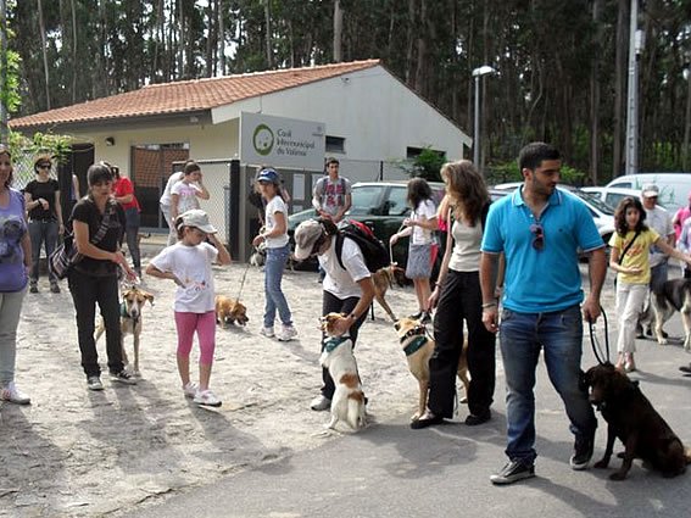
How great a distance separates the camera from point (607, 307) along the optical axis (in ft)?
40.3

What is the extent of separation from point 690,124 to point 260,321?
40.1 m

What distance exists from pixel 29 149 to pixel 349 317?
10.2m

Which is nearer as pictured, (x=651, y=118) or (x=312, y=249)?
(x=312, y=249)

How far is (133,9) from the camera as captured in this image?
185 ft

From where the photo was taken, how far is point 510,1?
41.9 meters

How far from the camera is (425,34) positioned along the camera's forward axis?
1596 inches

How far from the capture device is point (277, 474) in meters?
4.88

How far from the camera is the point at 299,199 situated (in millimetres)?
17470

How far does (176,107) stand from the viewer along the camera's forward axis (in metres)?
20.4

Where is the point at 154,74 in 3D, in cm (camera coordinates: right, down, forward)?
(-1367, -1315, 5829)

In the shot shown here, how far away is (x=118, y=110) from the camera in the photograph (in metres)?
22.9

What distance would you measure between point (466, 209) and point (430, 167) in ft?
54.4

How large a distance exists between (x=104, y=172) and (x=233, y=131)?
14.6m

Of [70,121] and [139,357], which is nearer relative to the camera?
[139,357]

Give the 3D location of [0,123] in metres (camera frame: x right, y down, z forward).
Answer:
(-5.32, -2.09, 12.58)

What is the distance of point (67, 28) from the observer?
2122 inches

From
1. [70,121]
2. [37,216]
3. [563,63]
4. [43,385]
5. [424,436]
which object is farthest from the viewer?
[563,63]

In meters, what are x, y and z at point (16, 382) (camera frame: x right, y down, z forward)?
(-2.76, 1.03, 6.83)

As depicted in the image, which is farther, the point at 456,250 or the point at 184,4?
the point at 184,4

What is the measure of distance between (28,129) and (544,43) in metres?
27.7

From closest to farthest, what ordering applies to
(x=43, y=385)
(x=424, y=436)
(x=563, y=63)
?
(x=424, y=436) → (x=43, y=385) → (x=563, y=63)

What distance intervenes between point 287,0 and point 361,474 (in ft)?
125
